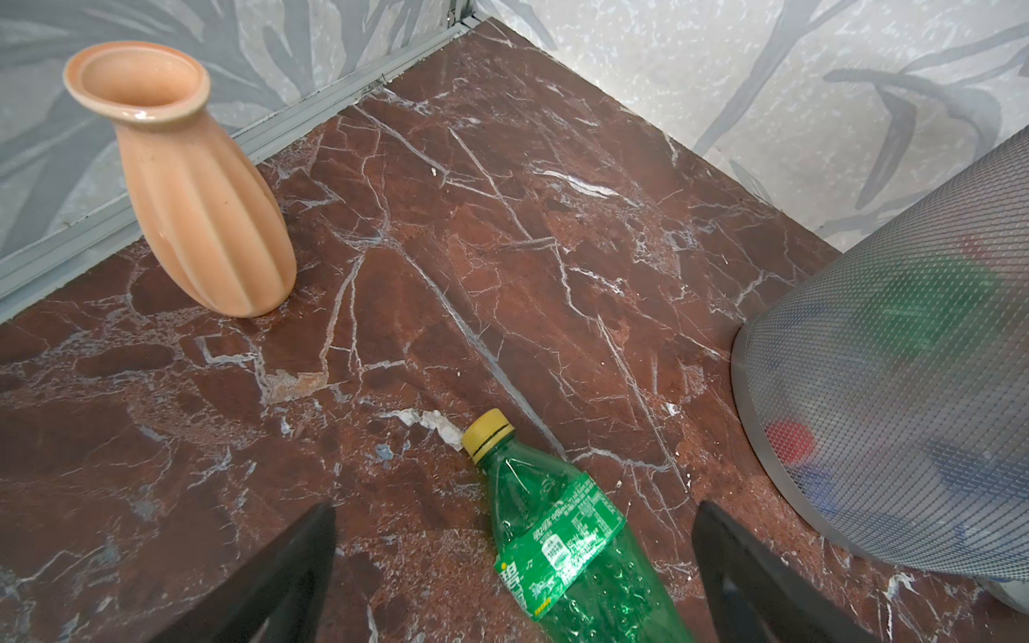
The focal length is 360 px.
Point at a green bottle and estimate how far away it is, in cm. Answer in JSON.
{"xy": [573, 566], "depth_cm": 18.5}
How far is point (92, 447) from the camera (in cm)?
17.7
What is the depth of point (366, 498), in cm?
20.2
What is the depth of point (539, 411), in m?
0.256
